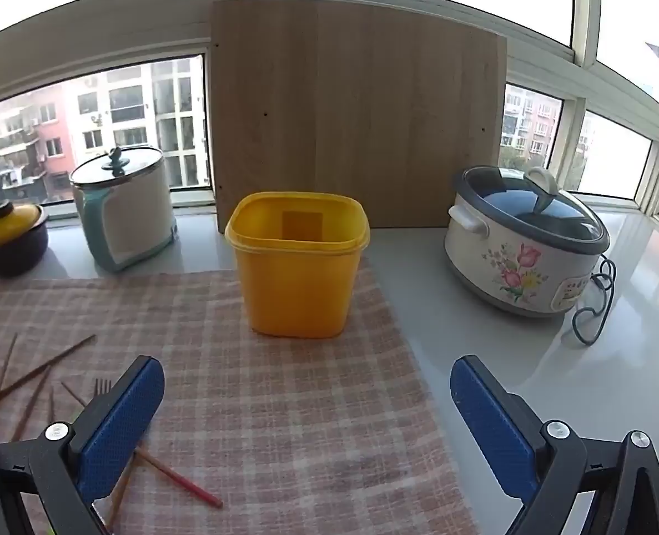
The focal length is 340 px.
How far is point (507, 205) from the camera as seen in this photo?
0.49 m

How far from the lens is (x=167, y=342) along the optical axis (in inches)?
14.89

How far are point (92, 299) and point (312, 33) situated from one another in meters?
0.54

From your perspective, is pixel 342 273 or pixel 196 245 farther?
pixel 196 245

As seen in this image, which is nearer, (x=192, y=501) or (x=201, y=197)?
(x=192, y=501)

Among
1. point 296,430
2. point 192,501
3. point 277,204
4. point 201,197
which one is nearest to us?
point 192,501

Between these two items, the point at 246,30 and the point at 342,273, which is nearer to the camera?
the point at 342,273

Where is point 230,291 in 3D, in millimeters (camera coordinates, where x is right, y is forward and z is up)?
(-138, 464, -34)

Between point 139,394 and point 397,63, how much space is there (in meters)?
0.60

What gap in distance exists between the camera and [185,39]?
17.44 inches

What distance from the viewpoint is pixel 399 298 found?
0.48 metres

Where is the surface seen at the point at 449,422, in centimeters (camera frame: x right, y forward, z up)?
(12.9, 31.8, -16.3)

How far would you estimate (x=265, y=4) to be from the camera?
0.42 meters

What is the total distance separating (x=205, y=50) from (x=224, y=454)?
0.62 meters

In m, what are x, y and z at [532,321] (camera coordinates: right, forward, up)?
(0.316, 0.459, -0.084)

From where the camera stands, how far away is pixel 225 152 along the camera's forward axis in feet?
1.73

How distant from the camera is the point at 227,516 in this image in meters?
0.23

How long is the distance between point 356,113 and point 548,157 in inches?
26.20

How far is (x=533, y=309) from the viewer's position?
1.383 ft

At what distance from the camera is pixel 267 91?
19.40 inches

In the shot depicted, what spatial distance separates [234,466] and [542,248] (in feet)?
1.39

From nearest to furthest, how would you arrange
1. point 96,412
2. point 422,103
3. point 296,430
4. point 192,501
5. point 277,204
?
point 96,412
point 192,501
point 296,430
point 277,204
point 422,103

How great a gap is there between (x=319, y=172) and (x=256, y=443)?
0.44 metres
